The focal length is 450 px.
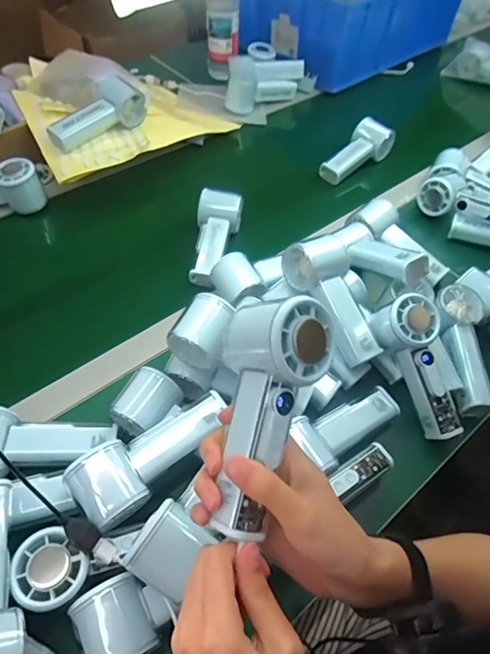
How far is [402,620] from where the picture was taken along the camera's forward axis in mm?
286

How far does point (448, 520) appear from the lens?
1.03 meters

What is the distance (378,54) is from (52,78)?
70.3cm

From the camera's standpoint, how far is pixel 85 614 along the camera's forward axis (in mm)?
340

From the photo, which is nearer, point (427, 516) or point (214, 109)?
point (214, 109)

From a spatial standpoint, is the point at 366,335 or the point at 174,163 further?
the point at 174,163

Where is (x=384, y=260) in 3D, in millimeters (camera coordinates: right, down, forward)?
(168, -80, 538)

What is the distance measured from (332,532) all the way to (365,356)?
0.25 m

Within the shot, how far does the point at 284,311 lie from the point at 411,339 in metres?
0.25

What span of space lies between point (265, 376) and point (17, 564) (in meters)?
0.25

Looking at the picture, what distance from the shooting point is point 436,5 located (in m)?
1.10

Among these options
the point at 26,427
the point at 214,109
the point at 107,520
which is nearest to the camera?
the point at 107,520

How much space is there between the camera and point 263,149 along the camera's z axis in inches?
42.06

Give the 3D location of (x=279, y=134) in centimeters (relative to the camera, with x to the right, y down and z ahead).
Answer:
(8.1, -44.9, 104.3)

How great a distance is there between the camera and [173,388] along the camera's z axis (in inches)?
18.02

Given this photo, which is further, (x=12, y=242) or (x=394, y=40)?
(x=394, y=40)

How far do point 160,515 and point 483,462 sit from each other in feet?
2.50

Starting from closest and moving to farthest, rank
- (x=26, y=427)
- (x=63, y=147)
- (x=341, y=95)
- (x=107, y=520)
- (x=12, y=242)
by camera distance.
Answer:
(x=107, y=520), (x=26, y=427), (x=63, y=147), (x=12, y=242), (x=341, y=95)

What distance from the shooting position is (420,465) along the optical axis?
50.0 centimetres

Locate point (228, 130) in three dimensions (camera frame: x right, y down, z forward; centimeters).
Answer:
(-3.1, -35.7, 81.5)

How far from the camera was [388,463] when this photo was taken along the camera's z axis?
1.436 ft

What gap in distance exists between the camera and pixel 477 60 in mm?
1057

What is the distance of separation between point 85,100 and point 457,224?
638 millimetres
